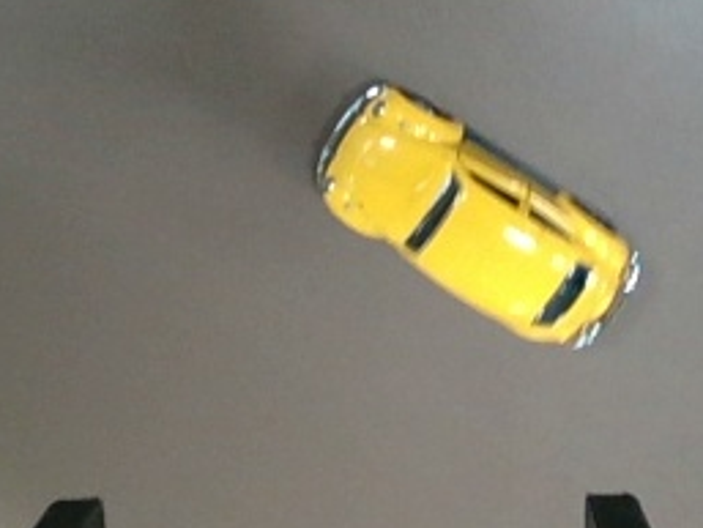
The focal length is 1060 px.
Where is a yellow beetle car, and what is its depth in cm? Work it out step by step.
Pixel: (406, 173)
Endpoints: (332, 127), (614, 310)
Size in pixels = √((614 − 332)² + (310 − 127)²) = 336 px
Actual size ≈ 11.1 cm
Distance from the camera = focal length × actual size / size in pixels = 1060 × 11.1 / 336 = 35.0 cm
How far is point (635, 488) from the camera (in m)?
0.383
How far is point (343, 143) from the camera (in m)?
0.350
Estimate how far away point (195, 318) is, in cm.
38.5
